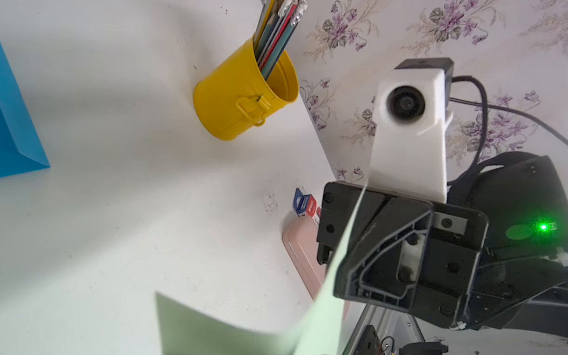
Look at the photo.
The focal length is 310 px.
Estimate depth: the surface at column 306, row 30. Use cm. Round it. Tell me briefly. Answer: Estimated at 78 centimeters.
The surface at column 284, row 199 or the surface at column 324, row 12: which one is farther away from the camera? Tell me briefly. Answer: I think the surface at column 324, row 12.
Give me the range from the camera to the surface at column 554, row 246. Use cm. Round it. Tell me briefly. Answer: Looks like 25 centimeters.
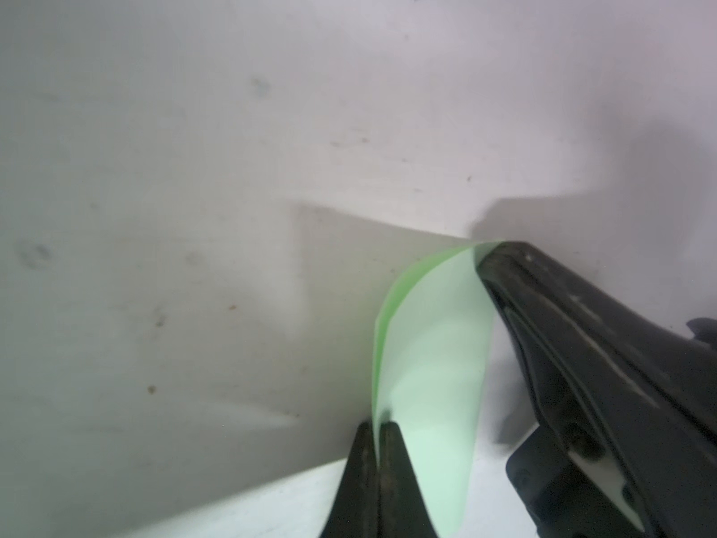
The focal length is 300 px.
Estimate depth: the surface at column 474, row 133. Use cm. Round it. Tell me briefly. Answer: Estimated at 7 centimeters.
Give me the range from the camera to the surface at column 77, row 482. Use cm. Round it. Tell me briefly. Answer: Looks like 7 centimeters.
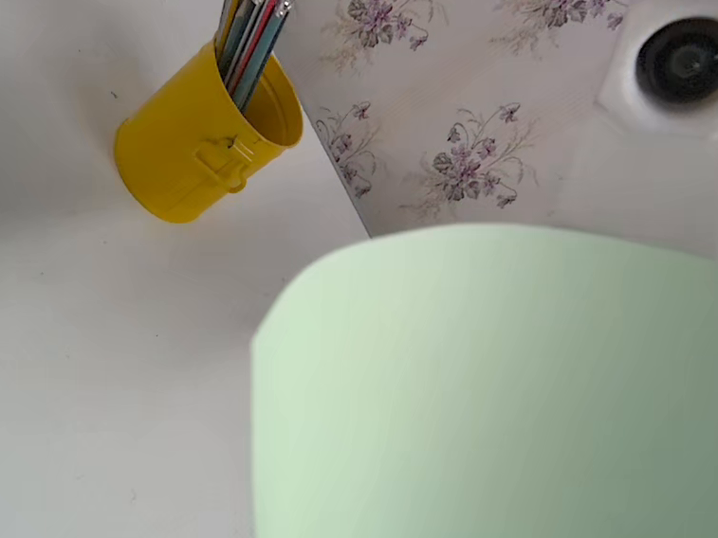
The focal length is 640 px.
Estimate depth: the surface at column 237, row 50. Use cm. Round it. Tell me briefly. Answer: Estimated at 41 centimeters.
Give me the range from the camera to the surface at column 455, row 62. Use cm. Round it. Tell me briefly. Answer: Looks like 80 centimeters.
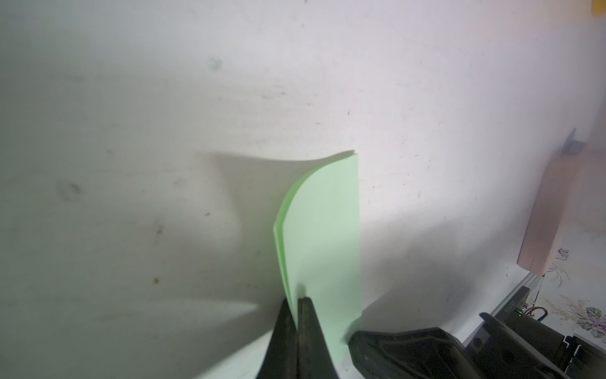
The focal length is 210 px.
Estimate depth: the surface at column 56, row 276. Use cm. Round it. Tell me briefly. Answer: Estimated at 5 centimeters.
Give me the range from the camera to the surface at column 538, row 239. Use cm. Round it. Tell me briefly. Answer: Looks like 32 centimeters.
